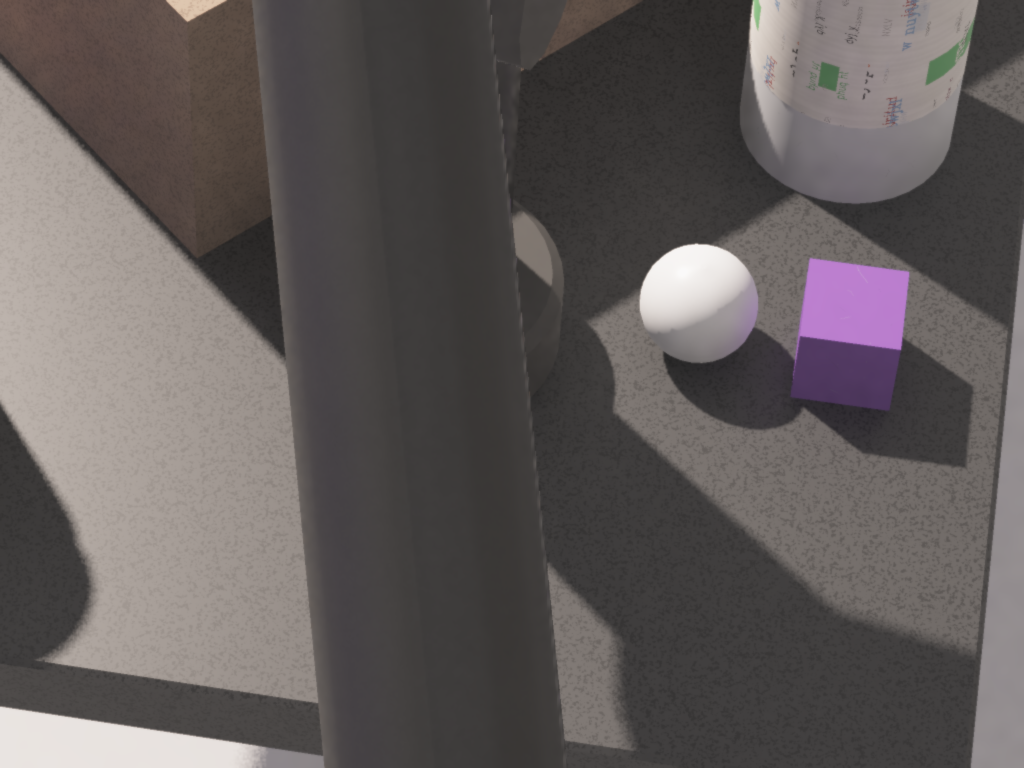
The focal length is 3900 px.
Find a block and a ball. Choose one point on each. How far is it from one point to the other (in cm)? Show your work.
Block: at (850, 334), depth ≈ 129.2 cm
Ball: at (699, 303), depth ≈ 129.5 cm
Gap in the image plane ≈ 5.1 cm
Depth gap = 129.5 - 129.2 = 0.3 cm
Straight-line distance = √(gap in the image plane² + depth gap²) = √(5.1² + 0.3²) = 5.1 cm
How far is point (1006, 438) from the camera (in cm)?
219.3
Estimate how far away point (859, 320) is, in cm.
129.6
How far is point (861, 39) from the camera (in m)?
1.303
